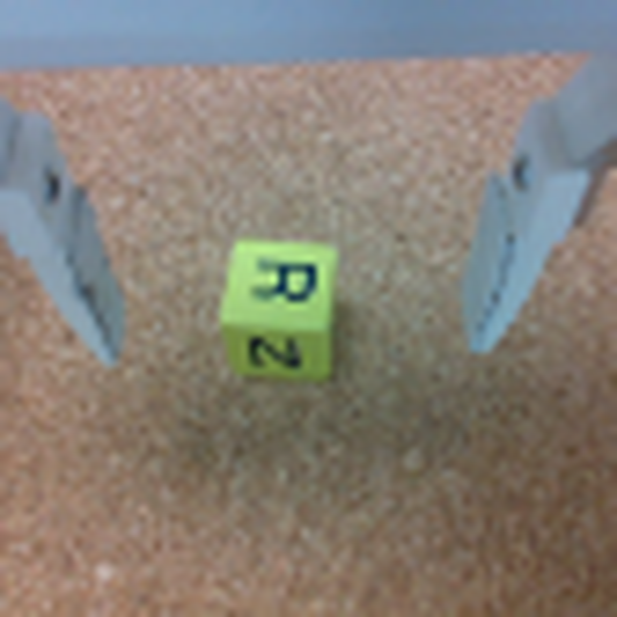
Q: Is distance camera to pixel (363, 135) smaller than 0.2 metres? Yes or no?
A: no
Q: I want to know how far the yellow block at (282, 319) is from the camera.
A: 0.242 metres
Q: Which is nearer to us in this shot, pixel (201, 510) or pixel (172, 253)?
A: pixel (201, 510)
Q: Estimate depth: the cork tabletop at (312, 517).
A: 0.245 metres
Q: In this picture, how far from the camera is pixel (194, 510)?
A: 0.247 metres
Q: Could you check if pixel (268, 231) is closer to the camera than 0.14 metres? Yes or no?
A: no
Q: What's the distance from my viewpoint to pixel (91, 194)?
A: 0.316 metres
